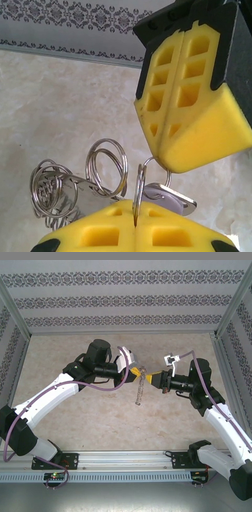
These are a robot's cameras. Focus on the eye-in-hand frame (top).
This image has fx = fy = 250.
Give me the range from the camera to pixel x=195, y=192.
About 40.5 centimetres from the camera.
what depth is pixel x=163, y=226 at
Approximately 7.2 centimetres.
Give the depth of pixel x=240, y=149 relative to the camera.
It's roughly 9.9 centimetres from the lens.
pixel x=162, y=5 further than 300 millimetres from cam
Yep.
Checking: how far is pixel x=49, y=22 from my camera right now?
66.4 centimetres, roughly.
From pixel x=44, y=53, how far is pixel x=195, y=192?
Best guess: 53.4 centimetres.
